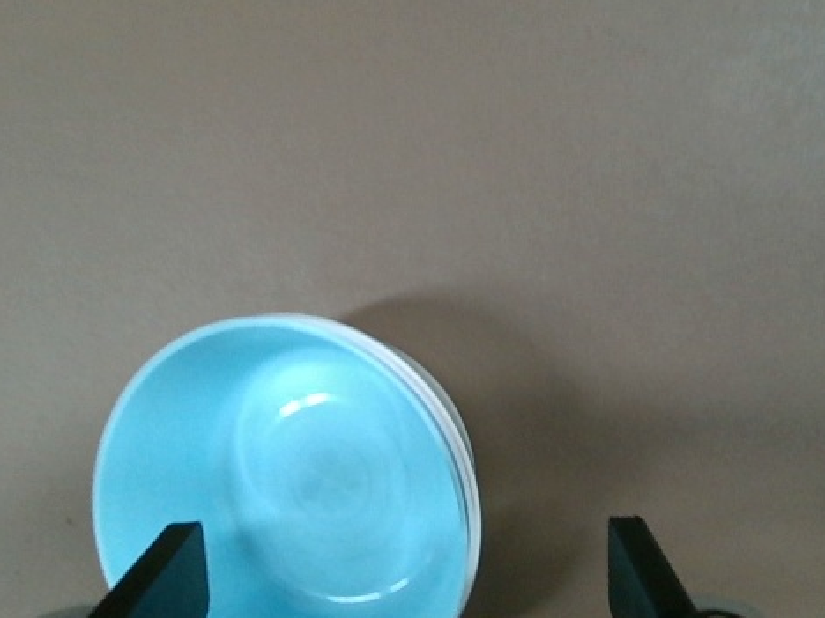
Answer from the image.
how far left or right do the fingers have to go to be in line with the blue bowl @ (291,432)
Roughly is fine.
2 inches to the left.

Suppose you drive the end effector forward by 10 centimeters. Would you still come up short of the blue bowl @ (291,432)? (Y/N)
N.

